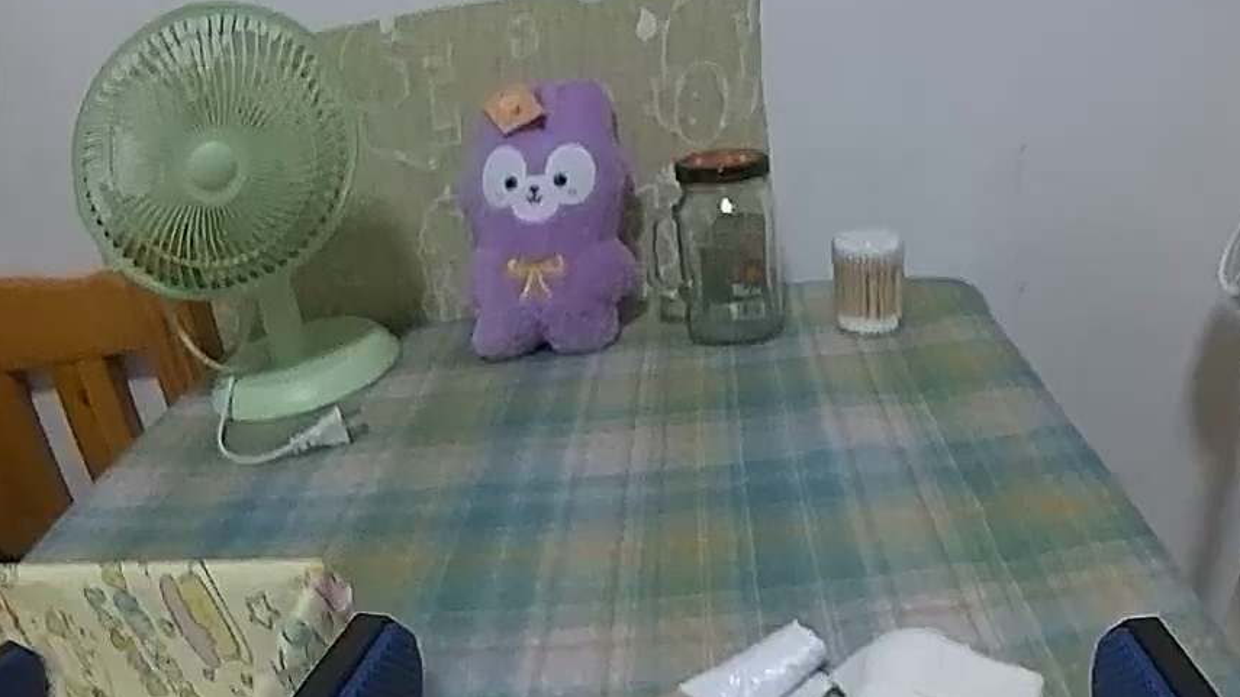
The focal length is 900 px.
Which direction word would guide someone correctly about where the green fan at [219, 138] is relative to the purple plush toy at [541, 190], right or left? Left
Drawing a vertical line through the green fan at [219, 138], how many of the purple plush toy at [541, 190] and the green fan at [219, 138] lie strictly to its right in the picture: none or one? One
